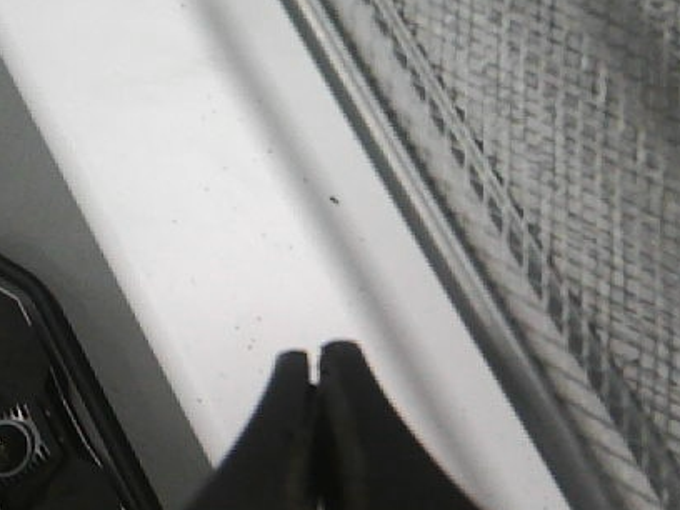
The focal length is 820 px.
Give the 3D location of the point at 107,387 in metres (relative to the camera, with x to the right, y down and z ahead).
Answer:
(-0.265, 0.150, 0.946)

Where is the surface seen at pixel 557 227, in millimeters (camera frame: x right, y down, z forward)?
(59, -8, 225)

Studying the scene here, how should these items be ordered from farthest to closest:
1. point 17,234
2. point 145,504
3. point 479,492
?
point 17,234 > point 145,504 > point 479,492

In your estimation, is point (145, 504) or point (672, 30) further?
point (145, 504)

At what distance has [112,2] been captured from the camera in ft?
0.749

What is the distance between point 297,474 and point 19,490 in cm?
79.0

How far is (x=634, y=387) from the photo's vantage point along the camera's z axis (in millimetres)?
222

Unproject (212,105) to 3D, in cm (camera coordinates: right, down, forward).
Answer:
(-3.6, -4.2, 22.6)

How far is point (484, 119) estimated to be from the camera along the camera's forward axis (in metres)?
0.227

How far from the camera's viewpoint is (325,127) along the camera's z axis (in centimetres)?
22.6

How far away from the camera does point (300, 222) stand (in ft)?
0.734

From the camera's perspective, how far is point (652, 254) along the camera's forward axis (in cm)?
22.5

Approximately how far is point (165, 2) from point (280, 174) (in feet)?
0.197

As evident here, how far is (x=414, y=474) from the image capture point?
8.2cm

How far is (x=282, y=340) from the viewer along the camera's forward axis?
0.726 feet

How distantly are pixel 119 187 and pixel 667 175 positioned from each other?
14.9 cm

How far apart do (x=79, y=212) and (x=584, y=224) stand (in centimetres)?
13.8

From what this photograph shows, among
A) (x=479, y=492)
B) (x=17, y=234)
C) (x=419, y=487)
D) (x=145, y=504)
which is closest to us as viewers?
(x=419, y=487)

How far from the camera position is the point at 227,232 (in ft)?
0.732

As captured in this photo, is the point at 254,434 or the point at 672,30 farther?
the point at 672,30

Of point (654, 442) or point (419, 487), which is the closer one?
point (419, 487)

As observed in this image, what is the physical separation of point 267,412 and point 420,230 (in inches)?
5.35

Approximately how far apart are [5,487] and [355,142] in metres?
0.680
